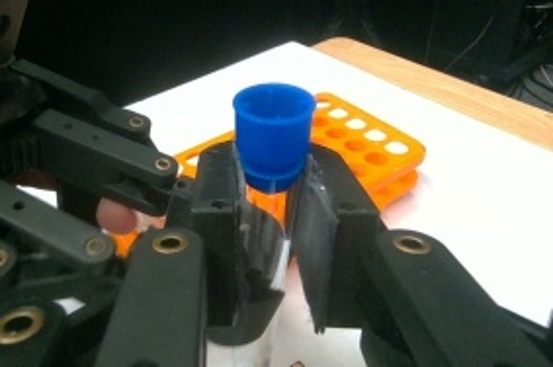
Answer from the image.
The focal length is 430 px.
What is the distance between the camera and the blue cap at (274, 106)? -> It's roughly 7.6 centimeters from the lens.
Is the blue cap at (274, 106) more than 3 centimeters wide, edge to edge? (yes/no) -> No
